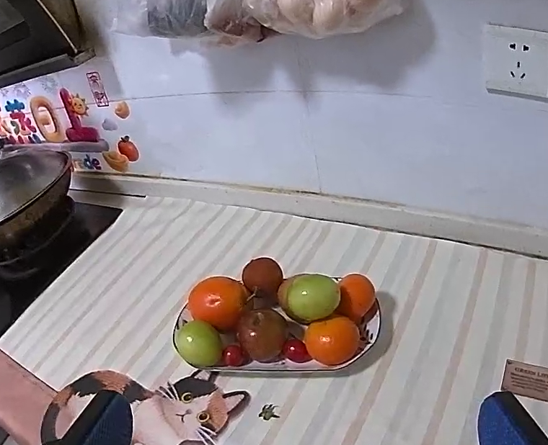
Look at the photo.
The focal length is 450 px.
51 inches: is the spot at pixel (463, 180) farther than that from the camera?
No

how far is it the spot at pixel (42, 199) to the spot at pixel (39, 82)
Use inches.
14.4 inches

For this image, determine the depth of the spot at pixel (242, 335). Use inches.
20.6 inches

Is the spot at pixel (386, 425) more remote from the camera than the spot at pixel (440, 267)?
No

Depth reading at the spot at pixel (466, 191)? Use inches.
24.3 inches

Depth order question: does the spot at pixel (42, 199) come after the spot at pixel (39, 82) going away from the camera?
No

